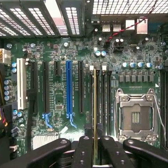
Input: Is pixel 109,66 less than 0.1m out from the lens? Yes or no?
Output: no
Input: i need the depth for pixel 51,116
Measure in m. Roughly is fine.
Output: Seen from the camera, pixel 51,116 lies at a depth of 0.25m.
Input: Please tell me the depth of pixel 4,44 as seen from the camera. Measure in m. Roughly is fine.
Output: Judging by eye, pixel 4,44 is 0.25m from the camera.
